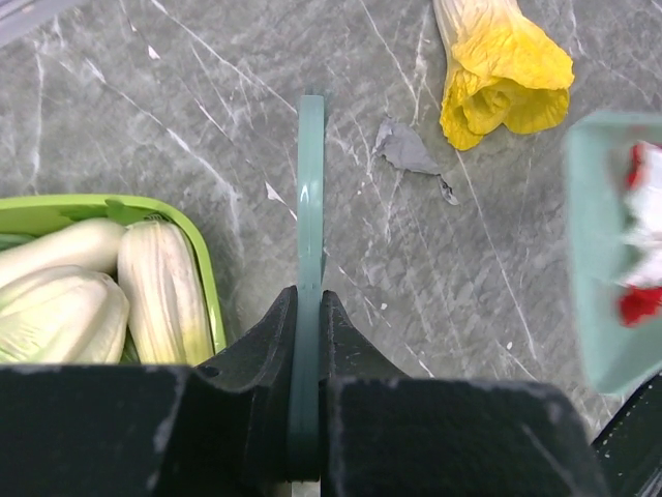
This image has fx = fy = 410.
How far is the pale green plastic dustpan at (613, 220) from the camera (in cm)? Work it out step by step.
True span ≈ 14.3 cm
Edge pixels: (613, 113), (613, 393)
Span in the image = 393 - 113 = 280 px
Distance = focal length × true span / span in the image = 410 × 14.3 / 280 = 20.9 cm
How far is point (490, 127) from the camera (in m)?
0.452
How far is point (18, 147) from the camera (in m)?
0.388
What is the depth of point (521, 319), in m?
0.433
